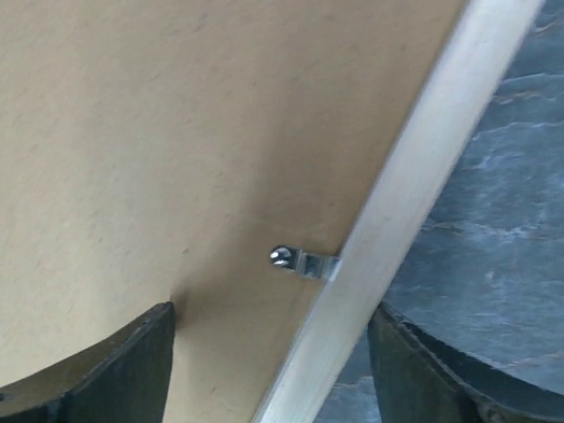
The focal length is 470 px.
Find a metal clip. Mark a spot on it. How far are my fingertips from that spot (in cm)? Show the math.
Where the fingertips would meet: at (270, 312), depth ~ 15.0 cm
Metal clip: at (300, 262), depth ~ 15.5 cm
Forward = object depth - fingertip depth = 15.5 - 15.0 = 0.5 cm
Right of the fingertips ~ 1.0 cm
Down from the fingertips ~ -1.6 cm
Straight-line distance = sqrt(forward**2 + right**2 + down**2) = sqrt(0.5**2 + 1.0**2 + (-1.6)**2) = 2.0 cm
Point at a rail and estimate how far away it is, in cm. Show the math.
Location: (424, 161)
Edge pixels: (344, 242), (396, 270)
Size in the image = sqrt((396 - 344)**2 + (270 - 242)**2) = 59 px
True size ~ 1.9 cm
Depth = focal length * true size / size in the image = 470 * 1.9 / 59 = 15.1 cm
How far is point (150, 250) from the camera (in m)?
0.158
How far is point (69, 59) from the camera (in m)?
0.143
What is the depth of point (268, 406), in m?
0.170
